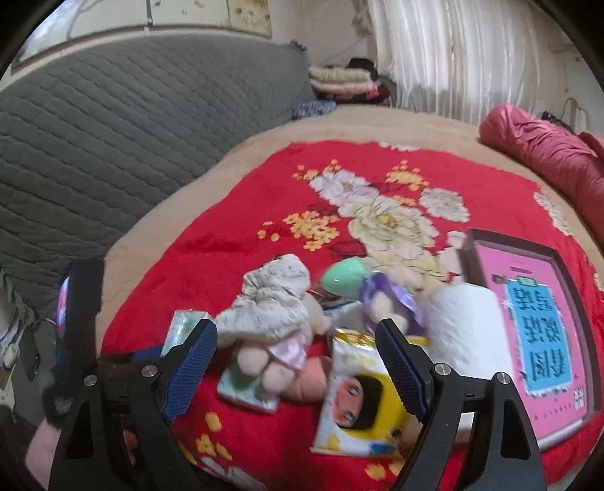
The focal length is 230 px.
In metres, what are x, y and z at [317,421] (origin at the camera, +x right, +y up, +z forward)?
(0.017, -0.139, 0.164)

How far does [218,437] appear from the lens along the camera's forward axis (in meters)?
0.16

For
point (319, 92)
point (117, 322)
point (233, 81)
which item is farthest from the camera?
point (319, 92)

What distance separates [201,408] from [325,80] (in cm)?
200.8

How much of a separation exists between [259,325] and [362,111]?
4.881ft

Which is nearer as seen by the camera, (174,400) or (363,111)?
(174,400)

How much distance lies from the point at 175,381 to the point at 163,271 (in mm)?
288

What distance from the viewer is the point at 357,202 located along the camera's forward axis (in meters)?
0.41

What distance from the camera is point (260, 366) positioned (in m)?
0.16

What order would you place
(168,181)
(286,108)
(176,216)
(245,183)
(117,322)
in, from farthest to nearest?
(286,108), (168,181), (245,183), (176,216), (117,322)

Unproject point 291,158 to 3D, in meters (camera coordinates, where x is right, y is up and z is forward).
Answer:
(-0.018, 0.269, 0.584)

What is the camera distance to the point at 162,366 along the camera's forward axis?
0.07 metres

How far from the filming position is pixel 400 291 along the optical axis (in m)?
0.17

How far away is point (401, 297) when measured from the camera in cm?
16.6

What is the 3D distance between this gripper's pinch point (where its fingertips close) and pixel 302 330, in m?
0.06

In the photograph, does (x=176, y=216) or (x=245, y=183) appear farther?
(x=245, y=183)

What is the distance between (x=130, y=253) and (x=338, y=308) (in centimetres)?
40.2

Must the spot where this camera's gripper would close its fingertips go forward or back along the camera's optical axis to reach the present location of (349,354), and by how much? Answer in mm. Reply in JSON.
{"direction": "forward", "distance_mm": 33}

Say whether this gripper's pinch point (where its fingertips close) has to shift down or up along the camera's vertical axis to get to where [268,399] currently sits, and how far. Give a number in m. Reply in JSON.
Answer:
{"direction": "down", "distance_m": 0.080}

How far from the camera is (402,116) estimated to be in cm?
109.2

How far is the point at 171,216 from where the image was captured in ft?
1.50

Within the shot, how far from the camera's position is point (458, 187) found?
1.380 ft

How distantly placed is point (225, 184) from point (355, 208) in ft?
1.07

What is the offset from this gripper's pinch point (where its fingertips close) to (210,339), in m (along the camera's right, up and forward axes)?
(-0.046, -0.005, -0.021)

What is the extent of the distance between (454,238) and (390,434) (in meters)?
0.30

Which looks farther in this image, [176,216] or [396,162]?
[396,162]

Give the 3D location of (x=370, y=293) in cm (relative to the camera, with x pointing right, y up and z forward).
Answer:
(5.7, -2.7, 17.6)
